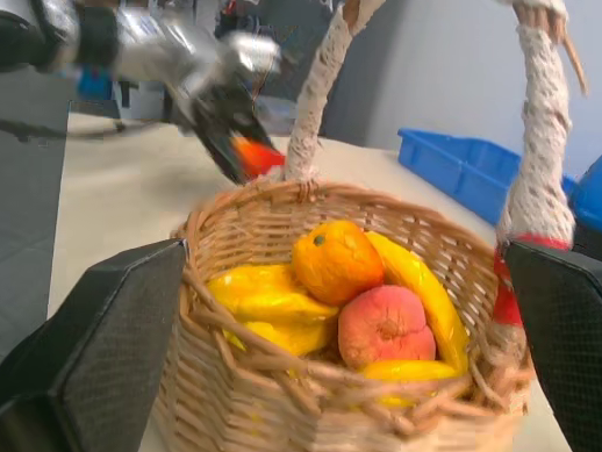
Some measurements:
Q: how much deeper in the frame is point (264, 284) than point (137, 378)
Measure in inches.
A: 7.9
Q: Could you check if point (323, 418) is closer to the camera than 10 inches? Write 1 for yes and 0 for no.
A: 1
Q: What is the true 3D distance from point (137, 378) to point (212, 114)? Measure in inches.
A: 14.0
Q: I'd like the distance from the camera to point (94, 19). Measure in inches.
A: 14.7
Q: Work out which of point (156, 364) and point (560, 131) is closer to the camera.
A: point (156, 364)
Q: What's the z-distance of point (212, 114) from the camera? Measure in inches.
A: 15.9
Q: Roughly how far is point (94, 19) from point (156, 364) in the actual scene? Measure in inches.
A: 14.8
